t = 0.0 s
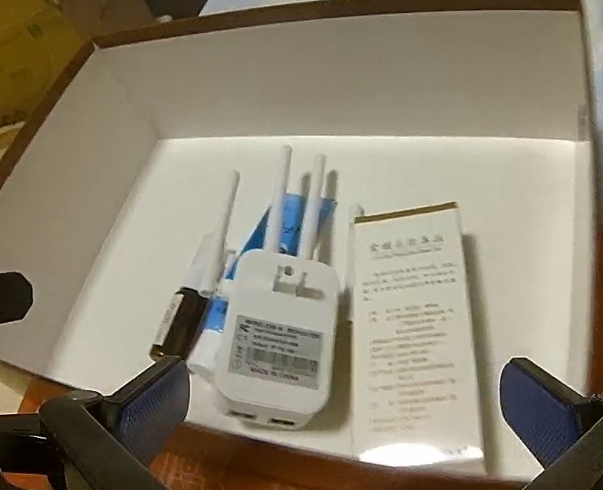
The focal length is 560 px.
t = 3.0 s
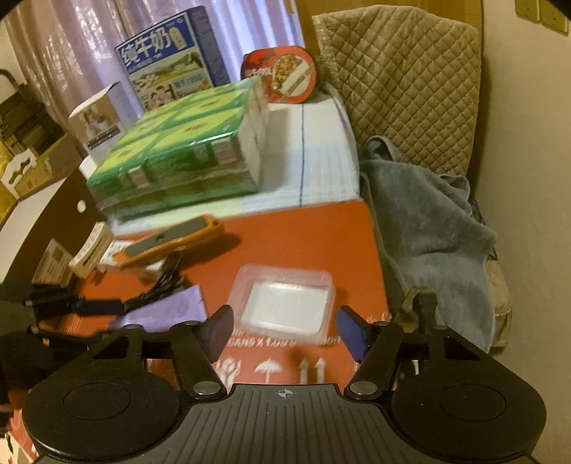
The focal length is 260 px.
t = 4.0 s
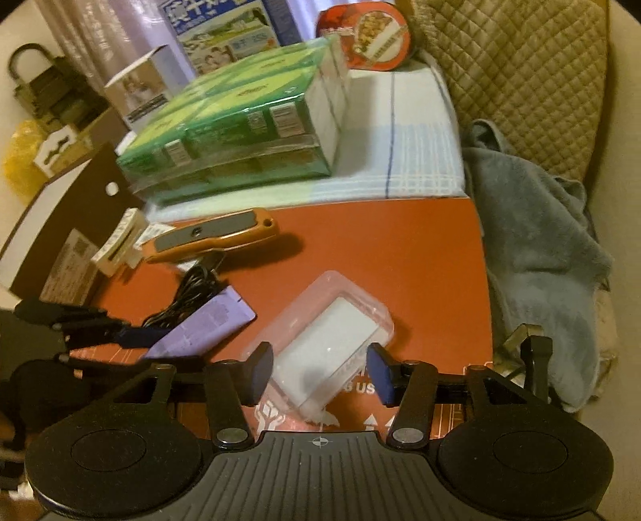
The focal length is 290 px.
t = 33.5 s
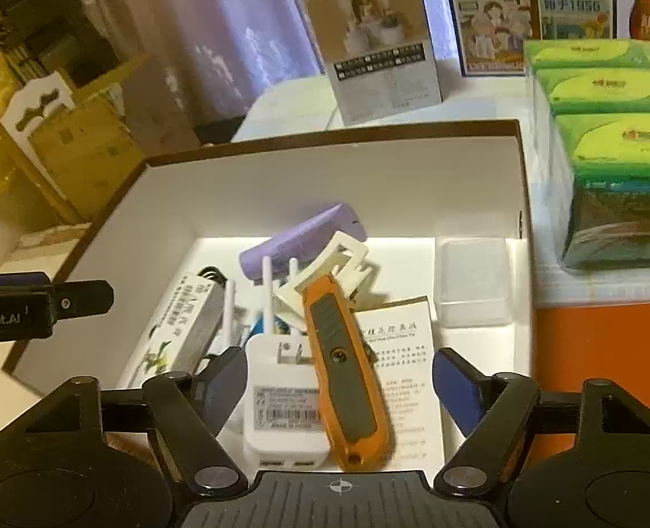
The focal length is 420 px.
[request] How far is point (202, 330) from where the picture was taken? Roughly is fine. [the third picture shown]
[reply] The camera is separated from point (202, 330) by 221 mm.
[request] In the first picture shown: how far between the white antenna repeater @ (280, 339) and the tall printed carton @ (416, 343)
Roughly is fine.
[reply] The distance from the white antenna repeater @ (280, 339) to the tall printed carton @ (416, 343) is 68 mm.
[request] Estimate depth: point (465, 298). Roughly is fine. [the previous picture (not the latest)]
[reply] Point (465, 298) has a depth from the camera of 188 mm.
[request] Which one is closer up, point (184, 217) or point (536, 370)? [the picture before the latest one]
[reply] Checking point (184, 217) against point (536, 370), the one with less depth is point (536, 370).
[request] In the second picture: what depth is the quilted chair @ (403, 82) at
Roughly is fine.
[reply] Relative to the camera, the quilted chair @ (403, 82) sits at a depth of 502 mm.
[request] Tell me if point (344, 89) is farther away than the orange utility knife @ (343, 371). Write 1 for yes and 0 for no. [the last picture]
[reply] 1
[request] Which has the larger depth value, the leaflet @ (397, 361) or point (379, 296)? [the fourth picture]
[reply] Between the leaflet @ (397, 361) and point (379, 296), the greater distance from the camera belongs to point (379, 296).
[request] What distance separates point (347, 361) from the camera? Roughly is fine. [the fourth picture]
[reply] The distance between the lens and point (347, 361) is 248 mm.
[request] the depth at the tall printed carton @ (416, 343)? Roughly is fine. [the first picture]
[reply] The tall printed carton @ (416, 343) has a depth from the camera of 269 mm.
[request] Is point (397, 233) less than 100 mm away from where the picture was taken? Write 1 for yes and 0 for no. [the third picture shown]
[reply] 0
